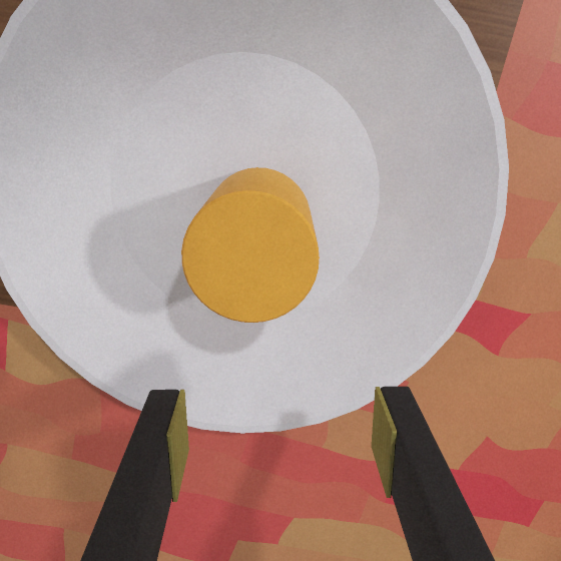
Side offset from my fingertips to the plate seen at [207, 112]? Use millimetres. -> Just about 23 mm to the left.
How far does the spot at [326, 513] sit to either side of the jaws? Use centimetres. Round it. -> Around 2 cm to the right.
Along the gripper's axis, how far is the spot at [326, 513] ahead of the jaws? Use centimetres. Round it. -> 9 cm.
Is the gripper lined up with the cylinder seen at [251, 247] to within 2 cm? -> No
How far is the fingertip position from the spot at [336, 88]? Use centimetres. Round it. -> Something like 11 cm.
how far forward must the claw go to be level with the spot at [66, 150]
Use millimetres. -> Still 78 mm.
